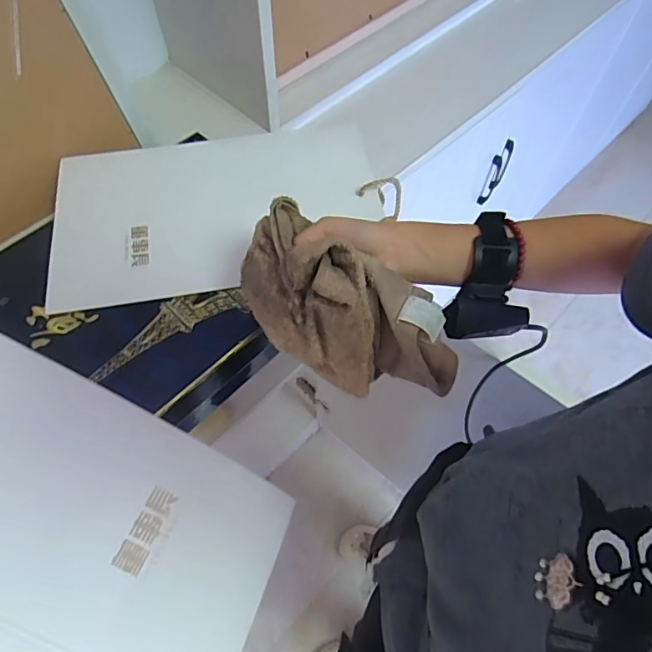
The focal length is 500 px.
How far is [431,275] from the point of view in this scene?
42.3cm

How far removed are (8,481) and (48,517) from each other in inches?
1.29

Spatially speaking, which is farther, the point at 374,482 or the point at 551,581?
the point at 374,482

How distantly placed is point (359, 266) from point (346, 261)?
0.036ft

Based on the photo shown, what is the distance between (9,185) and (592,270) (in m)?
0.618

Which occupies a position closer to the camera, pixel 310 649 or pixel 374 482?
pixel 310 649

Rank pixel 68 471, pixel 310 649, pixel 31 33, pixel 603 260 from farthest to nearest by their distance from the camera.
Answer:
pixel 310 649 > pixel 31 33 > pixel 603 260 > pixel 68 471

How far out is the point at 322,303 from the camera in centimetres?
39.1

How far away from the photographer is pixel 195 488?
34.4 cm

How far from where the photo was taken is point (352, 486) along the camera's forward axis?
140.6cm

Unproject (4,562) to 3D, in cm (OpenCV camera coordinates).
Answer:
(-17.8, 13.1, 27.4)

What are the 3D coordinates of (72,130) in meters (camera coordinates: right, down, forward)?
(-0.303, -0.233, 0.592)

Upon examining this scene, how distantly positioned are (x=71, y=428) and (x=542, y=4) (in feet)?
3.928

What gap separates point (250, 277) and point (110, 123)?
0.341 meters

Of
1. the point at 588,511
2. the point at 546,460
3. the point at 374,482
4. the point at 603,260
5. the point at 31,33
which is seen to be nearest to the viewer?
the point at 588,511

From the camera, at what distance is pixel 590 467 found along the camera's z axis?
0.234 m

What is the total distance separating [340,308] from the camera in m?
0.383

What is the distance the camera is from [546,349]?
61.28 inches

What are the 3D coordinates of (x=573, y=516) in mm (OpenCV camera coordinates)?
(116, 89, 232)

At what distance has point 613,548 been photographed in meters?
0.207

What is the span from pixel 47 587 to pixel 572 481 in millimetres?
287

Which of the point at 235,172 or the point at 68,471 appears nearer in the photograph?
the point at 68,471

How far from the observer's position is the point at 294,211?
1.401ft
